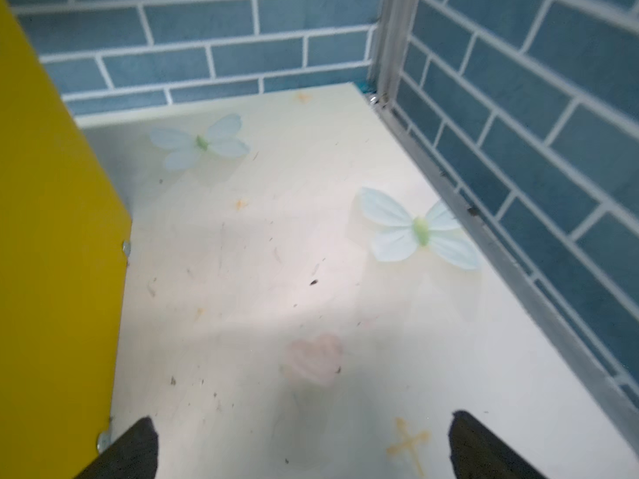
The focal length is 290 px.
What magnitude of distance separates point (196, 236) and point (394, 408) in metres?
0.184

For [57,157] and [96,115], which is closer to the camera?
[57,157]

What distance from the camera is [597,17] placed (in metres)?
0.218

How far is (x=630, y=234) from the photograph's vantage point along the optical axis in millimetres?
220

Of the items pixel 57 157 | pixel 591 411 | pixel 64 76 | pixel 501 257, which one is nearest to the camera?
pixel 57 157

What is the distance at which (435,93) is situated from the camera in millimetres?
382

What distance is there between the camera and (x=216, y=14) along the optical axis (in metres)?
0.357

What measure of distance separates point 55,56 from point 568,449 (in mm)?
562

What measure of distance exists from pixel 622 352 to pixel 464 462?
9.40 inches

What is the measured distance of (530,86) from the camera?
10.55 inches

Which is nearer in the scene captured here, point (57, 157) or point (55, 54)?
point (57, 157)

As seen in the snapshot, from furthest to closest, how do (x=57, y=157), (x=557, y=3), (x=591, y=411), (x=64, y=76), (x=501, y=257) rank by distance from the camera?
(x=64, y=76)
(x=501, y=257)
(x=557, y=3)
(x=591, y=411)
(x=57, y=157)

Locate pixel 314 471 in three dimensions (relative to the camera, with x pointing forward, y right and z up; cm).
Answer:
(14.9, -0.3, -11.6)

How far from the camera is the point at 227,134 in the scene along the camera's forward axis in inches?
13.08

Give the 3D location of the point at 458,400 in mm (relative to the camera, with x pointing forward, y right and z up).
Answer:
(179, 83, -91)

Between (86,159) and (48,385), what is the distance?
131mm

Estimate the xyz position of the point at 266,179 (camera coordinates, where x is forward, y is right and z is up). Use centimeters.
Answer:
(28.9, -5.2, 5.3)

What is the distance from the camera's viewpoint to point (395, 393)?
178 millimetres

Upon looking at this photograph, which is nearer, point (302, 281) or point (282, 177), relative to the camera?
point (302, 281)

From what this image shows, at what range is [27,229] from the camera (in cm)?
11.9

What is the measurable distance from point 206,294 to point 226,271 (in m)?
0.022

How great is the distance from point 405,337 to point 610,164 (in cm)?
18.2

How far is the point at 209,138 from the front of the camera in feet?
1.069
